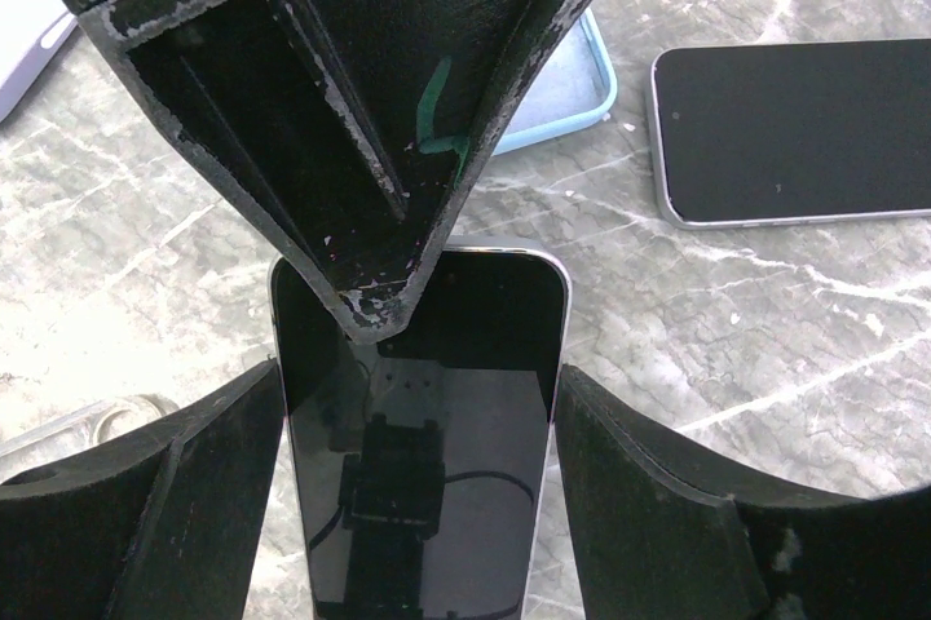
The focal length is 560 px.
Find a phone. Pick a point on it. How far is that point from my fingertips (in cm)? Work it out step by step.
Where the fingertips would meet: at (419, 378), depth ≈ 14.9 cm
Phone: at (812, 132), depth ≈ 21.5 cm
Forward = object depth − fingertip depth = 21.5 − 14.9 = 6.6 cm
Right of the fingertips ≈ 15.0 cm
Down from the fingertips ≈ -8.7 cm
Distance = √(forward² + right² + down²) = √(6.6² + 15.0² + (-8.7)²) = 18.6 cm
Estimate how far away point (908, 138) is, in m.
0.216
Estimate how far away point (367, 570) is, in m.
0.169
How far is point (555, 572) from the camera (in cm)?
20.2
